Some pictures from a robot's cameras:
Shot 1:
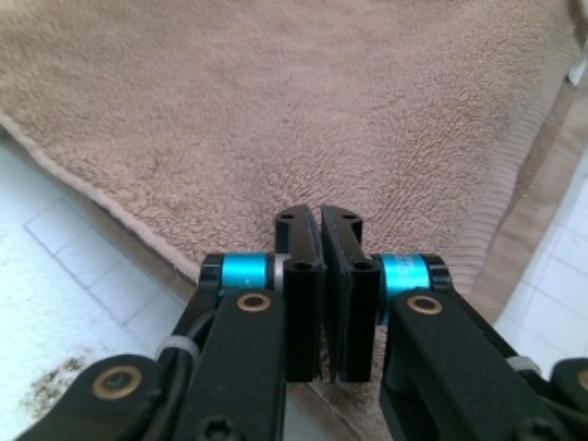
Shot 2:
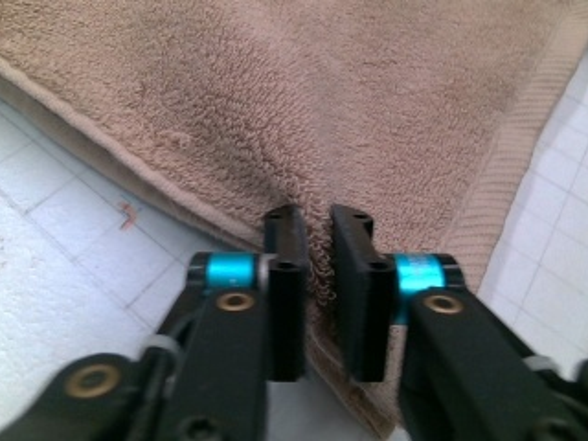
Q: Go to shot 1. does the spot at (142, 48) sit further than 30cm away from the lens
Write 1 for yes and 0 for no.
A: 0
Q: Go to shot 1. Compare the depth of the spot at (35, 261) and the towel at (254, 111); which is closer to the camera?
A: the spot at (35, 261)
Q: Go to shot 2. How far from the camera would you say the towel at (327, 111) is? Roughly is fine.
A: 15cm
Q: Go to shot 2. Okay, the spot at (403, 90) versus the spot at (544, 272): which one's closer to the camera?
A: the spot at (544, 272)
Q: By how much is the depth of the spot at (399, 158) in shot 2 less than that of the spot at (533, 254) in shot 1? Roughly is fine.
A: 4cm
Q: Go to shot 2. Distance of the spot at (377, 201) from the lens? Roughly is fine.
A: 13cm
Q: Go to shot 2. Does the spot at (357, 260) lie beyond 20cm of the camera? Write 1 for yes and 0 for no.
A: 0
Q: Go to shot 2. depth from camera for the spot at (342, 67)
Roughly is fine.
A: 17cm
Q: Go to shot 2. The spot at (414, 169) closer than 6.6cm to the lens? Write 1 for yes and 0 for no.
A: 0
